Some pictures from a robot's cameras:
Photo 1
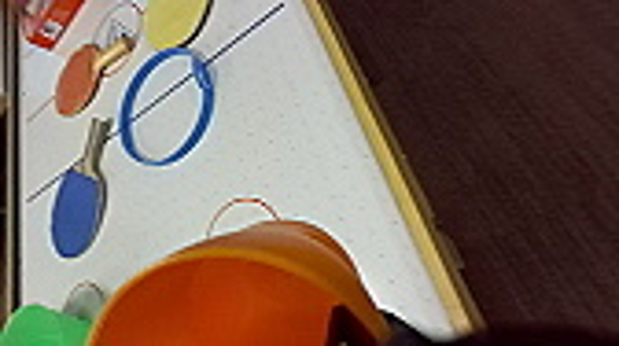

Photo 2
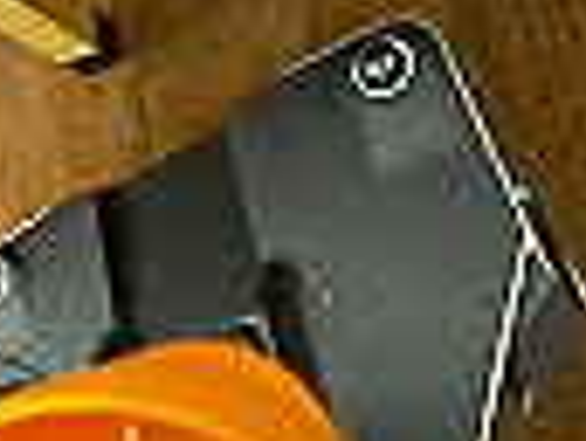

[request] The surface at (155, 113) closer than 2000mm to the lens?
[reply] yes
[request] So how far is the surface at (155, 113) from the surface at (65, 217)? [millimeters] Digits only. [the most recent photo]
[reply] 347
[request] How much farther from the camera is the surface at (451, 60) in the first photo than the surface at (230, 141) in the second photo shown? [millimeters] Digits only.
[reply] 435
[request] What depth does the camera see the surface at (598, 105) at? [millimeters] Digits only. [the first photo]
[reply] 871
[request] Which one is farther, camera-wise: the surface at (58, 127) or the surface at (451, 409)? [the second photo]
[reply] surface at (58, 127)
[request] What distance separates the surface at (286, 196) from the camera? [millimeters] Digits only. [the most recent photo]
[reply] 593
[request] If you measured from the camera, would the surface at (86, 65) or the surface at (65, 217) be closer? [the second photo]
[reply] surface at (65, 217)
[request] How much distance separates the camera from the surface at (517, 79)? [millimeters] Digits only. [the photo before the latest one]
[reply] 974
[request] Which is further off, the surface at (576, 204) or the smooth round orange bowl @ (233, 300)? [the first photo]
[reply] surface at (576, 204)
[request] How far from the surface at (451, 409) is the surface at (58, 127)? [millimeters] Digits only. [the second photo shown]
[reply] 895
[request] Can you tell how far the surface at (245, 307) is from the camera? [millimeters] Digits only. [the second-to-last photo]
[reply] 161
